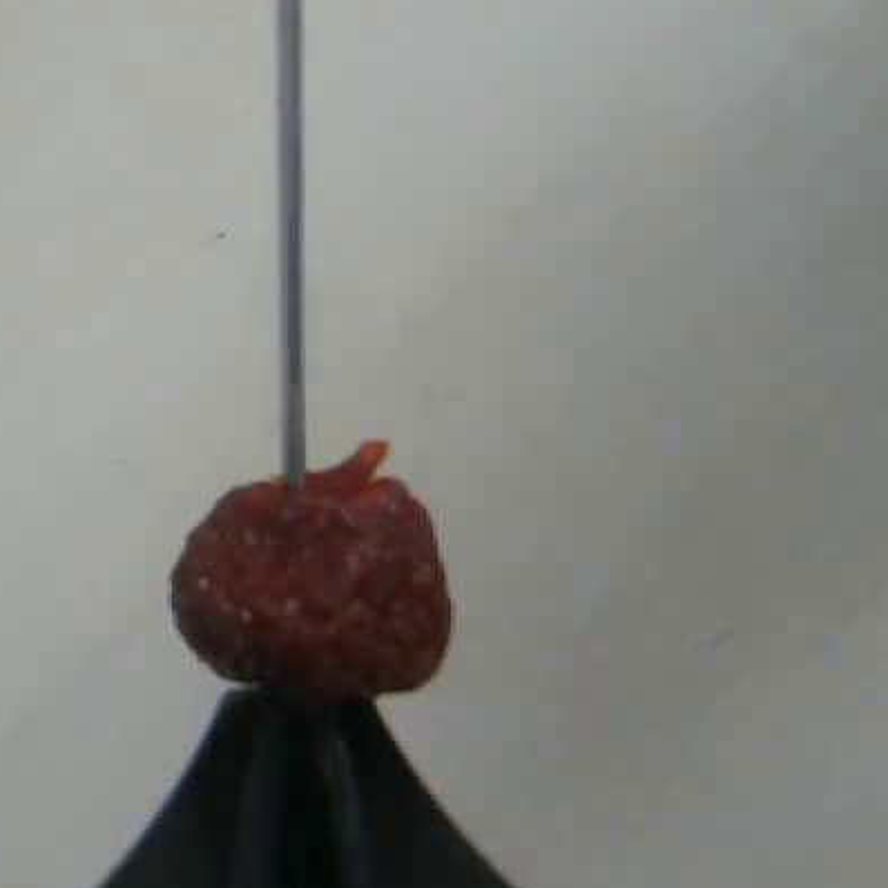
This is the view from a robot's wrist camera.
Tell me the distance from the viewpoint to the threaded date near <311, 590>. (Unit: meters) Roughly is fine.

0.10 meters

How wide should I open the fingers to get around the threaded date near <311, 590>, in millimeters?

27 millimeters

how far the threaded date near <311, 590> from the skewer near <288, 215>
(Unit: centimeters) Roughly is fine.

16 centimeters

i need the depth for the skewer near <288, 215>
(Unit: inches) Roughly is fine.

10 inches

